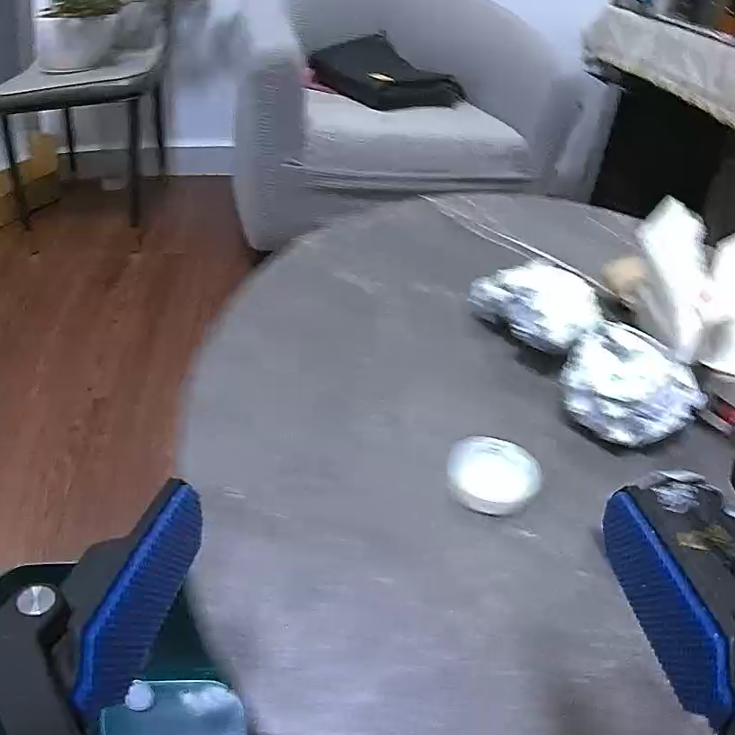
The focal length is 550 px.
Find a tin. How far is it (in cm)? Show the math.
Location: (493, 474)
Edge pixels: (446, 465), (540, 489)
Span in pixels = √((540 − 446)² + (489 − 465)²) = 97 px
True span ≈ 3.8 cm
Distance = focal length × true span / span in pixels = 550 × 3.8 / 97 = 21.5 cm
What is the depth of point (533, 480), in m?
0.212
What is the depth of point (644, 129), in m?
1.436
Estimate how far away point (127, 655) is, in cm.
7.0
